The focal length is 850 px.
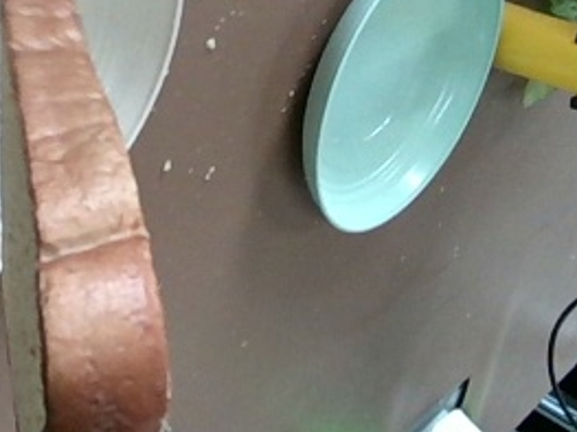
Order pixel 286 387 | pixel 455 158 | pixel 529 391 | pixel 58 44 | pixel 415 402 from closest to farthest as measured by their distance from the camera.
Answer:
pixel 58 44 < pixel 286 387 < pixel 455 158 < pixel 415 402 < pixel 529 391

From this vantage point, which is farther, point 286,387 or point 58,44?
point 286,387

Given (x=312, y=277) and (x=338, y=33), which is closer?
(x=338, y=33)

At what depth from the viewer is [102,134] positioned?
0.151 metres

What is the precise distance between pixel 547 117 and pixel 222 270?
48.6 centimetres

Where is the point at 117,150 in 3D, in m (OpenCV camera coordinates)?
(-0.030, -0.012, 0.148)

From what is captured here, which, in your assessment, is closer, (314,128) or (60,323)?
(60,323)

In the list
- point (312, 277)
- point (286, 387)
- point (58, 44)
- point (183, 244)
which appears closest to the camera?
point (58, 44)

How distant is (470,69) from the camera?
24.60 inches

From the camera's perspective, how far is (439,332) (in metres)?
0.922

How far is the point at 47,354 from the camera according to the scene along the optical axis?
12.5 cm

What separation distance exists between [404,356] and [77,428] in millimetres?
758

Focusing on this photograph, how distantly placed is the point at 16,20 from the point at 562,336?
4.496ft

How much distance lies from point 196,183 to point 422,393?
58.8cm

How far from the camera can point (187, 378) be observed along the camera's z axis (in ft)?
1.793

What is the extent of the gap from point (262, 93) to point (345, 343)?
0.320m

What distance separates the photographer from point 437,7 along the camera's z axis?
56.7 centimetres

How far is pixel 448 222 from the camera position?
79.6 cm

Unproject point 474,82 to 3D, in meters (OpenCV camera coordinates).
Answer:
(0.133, -0.098, 0.633)

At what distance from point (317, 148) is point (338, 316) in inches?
9.02

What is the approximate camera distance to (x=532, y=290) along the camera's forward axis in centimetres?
116.4

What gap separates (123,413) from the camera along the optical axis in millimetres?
129

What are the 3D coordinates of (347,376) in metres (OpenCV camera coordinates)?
(0.048, 0.135, 0.769)
